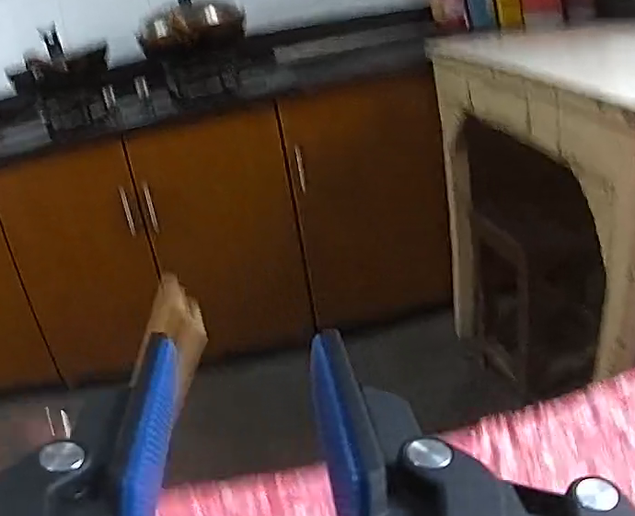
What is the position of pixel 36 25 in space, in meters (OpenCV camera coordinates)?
(-0.913, -0.762, 1.581)

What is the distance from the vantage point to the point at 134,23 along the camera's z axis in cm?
165.0

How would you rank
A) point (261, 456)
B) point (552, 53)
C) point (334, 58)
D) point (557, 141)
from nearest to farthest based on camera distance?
point (557, 141), point (552, 53), point (261, 456), point (334, 58)

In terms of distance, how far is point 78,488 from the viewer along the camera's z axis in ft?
0.238

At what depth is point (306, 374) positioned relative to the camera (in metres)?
1.517

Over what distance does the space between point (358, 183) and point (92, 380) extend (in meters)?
0.941

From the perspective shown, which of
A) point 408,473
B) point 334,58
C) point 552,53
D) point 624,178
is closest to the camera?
point 408,473

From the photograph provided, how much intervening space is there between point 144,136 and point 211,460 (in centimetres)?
78.3

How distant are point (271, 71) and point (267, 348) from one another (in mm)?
775

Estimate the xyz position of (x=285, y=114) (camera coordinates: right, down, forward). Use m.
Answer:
(-0.072, -0.340, 1.315)

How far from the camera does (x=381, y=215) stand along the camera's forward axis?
1.477m

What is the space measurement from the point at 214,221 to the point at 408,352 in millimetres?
637

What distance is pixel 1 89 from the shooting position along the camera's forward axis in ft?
5.374

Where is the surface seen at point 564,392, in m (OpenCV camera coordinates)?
(0.605, 0.331, 1.260)

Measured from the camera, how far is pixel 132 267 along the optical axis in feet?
4.613

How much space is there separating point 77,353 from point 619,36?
1633 millimetres

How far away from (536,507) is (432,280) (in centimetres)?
155.3

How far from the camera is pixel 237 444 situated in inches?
51.18

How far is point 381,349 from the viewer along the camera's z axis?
1.573 m

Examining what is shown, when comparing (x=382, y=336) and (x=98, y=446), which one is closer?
(x=98, y=446)

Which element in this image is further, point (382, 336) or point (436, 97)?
point (382, 336)

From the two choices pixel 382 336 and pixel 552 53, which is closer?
pixel 552 53

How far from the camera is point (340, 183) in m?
1.416
